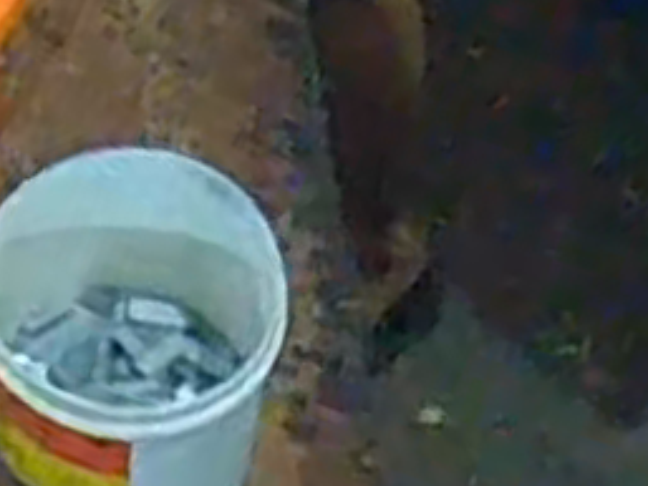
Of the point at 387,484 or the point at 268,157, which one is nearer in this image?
the point at 387,484

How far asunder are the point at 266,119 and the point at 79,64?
9.3 cm

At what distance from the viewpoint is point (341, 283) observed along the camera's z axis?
0.754 meters

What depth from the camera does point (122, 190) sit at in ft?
2.036

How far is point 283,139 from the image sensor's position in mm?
803

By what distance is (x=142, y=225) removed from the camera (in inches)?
24.59

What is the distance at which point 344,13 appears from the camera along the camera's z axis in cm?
85.6

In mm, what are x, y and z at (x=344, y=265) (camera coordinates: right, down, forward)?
(9, 10, 758)

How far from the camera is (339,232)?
0.773 meters

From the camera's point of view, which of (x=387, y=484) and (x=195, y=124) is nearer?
(x=387, y=484)

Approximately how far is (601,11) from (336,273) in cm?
17.9

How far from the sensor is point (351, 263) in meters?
0.760

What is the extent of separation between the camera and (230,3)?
0.842 m

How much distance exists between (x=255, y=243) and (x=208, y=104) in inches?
7.78

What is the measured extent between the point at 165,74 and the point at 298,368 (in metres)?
0.171

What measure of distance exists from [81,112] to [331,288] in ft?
0.480

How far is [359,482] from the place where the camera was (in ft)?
2.326

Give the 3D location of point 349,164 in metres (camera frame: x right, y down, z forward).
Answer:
(0.012, -0.036, 0.790)

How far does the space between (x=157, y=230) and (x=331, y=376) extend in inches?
5.30

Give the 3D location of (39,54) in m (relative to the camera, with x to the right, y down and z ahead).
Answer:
(-0.135, -0.090, 0.799)
